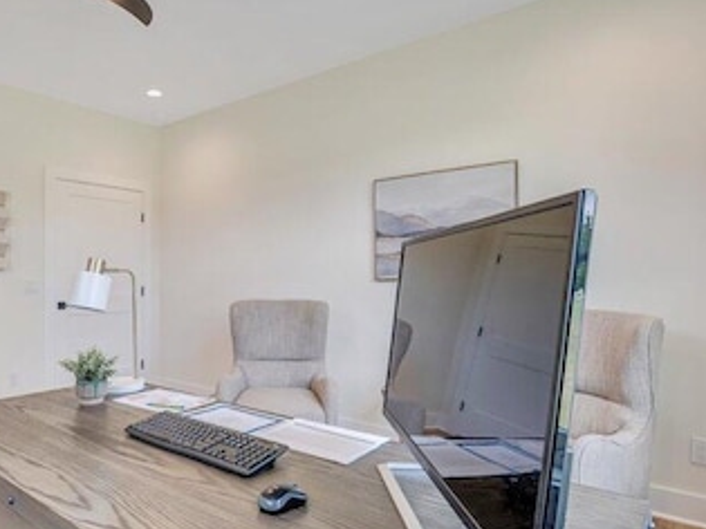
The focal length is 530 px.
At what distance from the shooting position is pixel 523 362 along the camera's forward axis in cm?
65

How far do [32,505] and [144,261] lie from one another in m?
4.12

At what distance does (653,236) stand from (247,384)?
2245 mm

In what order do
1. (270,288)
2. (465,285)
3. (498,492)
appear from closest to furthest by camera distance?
(498,492)
(465,285)
(270,288)

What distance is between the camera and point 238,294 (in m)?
4.21

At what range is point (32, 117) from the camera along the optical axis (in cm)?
379

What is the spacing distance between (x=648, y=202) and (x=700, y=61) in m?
0.64

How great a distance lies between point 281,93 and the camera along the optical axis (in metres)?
4.09

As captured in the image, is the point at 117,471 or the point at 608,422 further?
the point at 608,422

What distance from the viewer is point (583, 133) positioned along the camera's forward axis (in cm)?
296

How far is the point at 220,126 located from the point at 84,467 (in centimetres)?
382

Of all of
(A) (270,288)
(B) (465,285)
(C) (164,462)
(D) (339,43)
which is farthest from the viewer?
(A) (270,288)

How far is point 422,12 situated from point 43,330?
351cm

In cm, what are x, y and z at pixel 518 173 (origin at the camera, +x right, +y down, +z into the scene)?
(85, -49, 311)

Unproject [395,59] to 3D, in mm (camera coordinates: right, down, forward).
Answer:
(220, -1321, 3566)

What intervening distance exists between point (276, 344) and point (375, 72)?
1916mm

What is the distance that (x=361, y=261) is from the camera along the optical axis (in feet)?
11.9

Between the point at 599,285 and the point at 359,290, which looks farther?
the point at 359,290

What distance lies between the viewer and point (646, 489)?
2.42 meters

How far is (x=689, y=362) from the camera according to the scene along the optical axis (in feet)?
8.86

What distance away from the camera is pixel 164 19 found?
9.48ft

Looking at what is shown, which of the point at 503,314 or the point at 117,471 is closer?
the point at 503,314

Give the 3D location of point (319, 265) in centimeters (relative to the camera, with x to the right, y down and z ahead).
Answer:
(-29, 1, 382)
